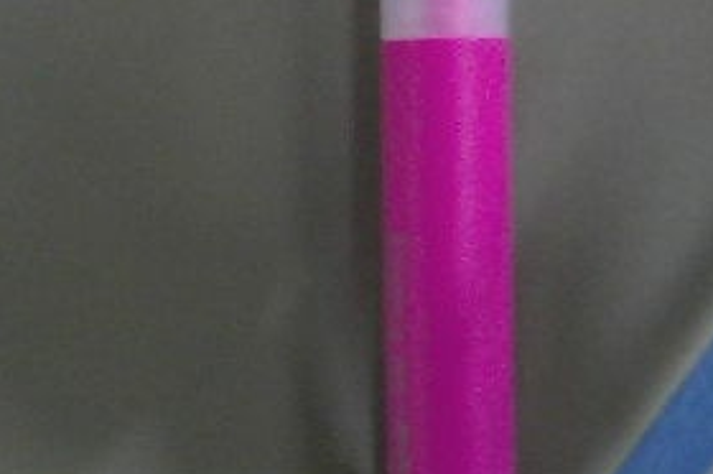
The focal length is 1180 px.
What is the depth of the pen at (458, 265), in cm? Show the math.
Actual span ~ 1.5 cm
Edges: (384, 266), (509, 265)
Apparent span = sqrt((509 - 384)**2 + (266 - 265)**2) = 125 px
Depth = focal length * actual span / apparent span = 1180 * 1.5 / 125 = 14.2 cm
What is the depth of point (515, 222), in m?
0.152
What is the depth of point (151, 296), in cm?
15.4
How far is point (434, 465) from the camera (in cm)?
14.1
